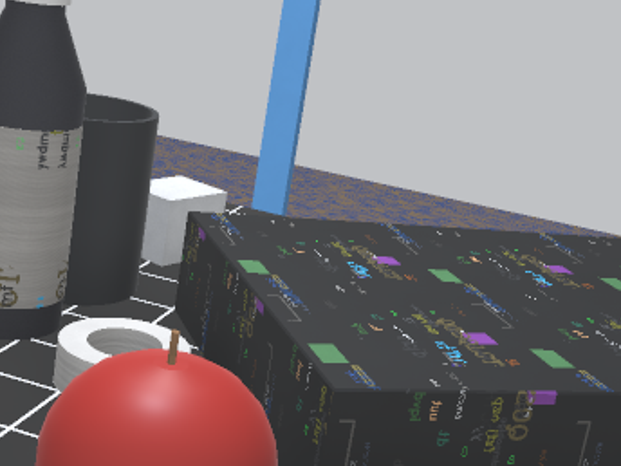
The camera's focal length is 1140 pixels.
Operator: Say which is more distant from the camera: the surface at x=361, y=391 or the surface at x=587, y=344. Use a full sentence.
Robot: Given the surface at x=361, y=391 and the surface at x=587, y=344, the farther one from the lens is the surface at x=587, y=344.
Operator: How far back from the lens is the bottle at x=18, y=165? Use a full sentence.
Robot: The scene depth at the bottle at x=18, y=165 is 48 cm.
Operator: Range to the surface at x=444, y=438? Use a full sentence.
Robot: The scene depth at the surface at x=444, y=438 is 40 cm.
Operator: From this vantage point, how far off is the surface at x=468, y=322? Use a full sentence.
Robot: Relative to the camera, the surface at x=468, y=322 sits at a depth of 47 cm.
Operator: From the camera, how far is the surface at x=280, y=349? Use a full sentence.
Robot: The camera sees the surface at x=280, y=349 at a depth of 43 cm.
Operator: Length of the straight line joining the surface at x=587, y=344 and the surface at x=280, y=349? Use a full sentence.
Robot: The distance from the surface at x=587, y=344 to the surface at x=280, y=349 is 13 cm.
Operator: Give an estimate of the distance between the bottle at x=18, y=165 and the surface at x=528, y=291. Use a full sentence.
Robot: Going straight from the bottle at x=18, y=165 to the surface at x=528, y=291 covers 23 cm.
Operator: What's the depth to the surface at x=528, y=291? Use a full sentence.
Robot: The surface at x=528, y=291 lies at roughly 52 cm from the camera.
